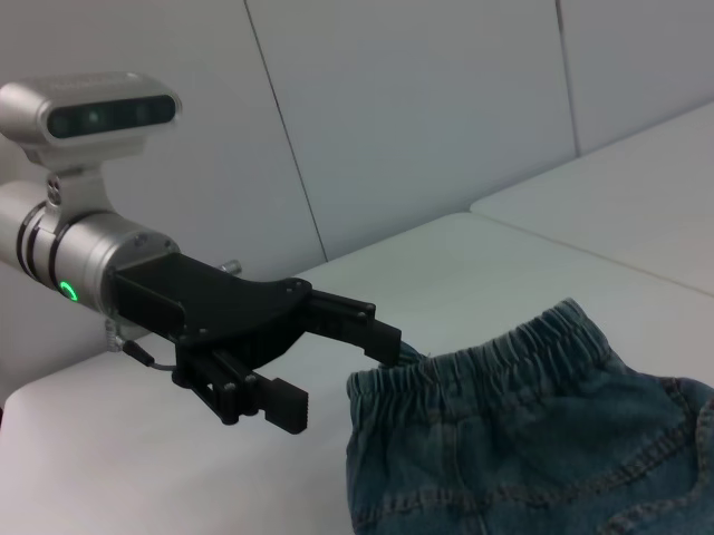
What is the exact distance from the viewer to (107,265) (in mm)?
373

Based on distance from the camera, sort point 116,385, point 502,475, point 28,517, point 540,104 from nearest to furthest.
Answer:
point 502,475, point 28,517, point 116,385, point 540,104

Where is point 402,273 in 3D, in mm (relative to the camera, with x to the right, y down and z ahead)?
(43, 5, 753)

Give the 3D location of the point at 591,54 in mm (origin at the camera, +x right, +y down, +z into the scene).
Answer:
(305, -288, 910)

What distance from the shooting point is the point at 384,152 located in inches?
33.86

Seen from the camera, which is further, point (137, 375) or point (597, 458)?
point (137, 375)

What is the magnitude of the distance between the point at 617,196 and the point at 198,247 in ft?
1.64

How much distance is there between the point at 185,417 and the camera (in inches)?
23.44

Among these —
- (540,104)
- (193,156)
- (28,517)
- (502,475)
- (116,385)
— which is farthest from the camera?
(540,104)

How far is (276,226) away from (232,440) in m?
0.36

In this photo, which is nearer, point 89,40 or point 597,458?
point 597,458

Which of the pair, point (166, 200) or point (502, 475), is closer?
point (502, 475)

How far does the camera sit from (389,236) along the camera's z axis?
898mm

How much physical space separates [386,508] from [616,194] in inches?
20.97

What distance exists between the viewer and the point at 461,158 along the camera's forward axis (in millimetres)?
896

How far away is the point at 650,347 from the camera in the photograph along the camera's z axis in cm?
50.6

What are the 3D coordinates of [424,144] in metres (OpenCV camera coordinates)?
(0.079, -0.162, 0.874)

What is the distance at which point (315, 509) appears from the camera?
443mm

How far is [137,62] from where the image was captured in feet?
2.42

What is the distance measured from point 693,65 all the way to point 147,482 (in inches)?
35.64

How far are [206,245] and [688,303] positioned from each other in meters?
0.53

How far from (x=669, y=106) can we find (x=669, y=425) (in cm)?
71.6

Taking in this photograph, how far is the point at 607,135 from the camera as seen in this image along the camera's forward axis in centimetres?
96.1
